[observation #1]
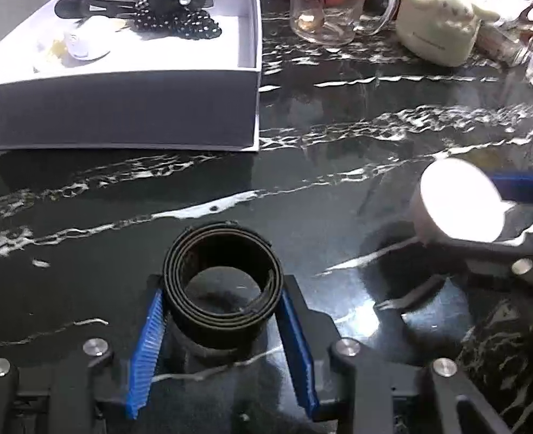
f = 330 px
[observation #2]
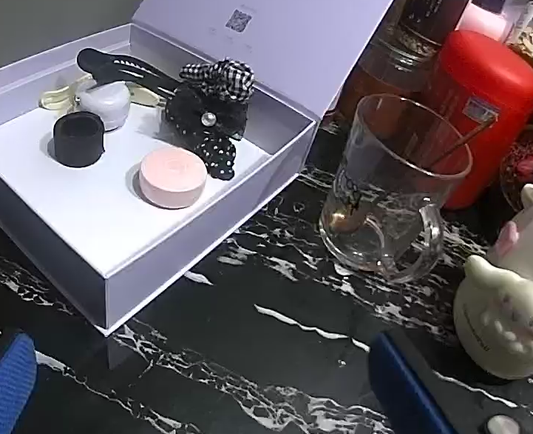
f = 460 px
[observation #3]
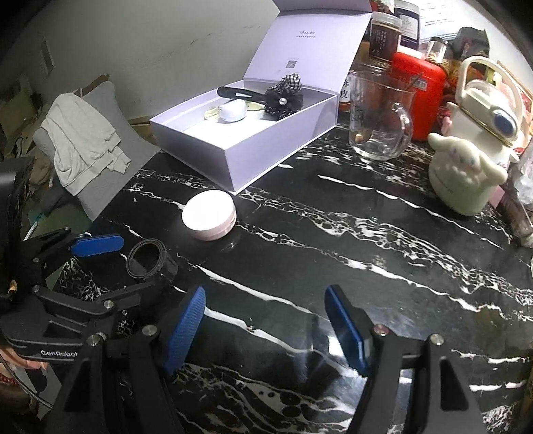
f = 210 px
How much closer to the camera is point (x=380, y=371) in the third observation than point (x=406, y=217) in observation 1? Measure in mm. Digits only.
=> 146
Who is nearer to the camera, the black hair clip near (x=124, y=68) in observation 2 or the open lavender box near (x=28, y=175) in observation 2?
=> open lavender box
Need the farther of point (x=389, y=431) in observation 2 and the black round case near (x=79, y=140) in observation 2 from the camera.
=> black round case near (x=79, y=140) in observation 2
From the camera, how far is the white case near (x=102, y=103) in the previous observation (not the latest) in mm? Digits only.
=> 355
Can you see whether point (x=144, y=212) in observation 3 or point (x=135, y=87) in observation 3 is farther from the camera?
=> point (x=135, y=87) in observation 3
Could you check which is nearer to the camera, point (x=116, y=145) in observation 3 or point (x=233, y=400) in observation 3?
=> point (x=233, y=400) in observation 3
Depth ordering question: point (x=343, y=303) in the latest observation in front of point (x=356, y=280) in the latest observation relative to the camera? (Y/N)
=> Y.
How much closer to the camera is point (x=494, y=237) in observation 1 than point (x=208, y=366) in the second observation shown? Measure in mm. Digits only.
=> 130
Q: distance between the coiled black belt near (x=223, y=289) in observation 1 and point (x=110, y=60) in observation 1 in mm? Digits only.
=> 246
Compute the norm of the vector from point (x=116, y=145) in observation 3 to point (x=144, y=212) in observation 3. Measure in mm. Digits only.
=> 756
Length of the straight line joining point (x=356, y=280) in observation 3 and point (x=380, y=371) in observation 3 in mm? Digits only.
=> 114
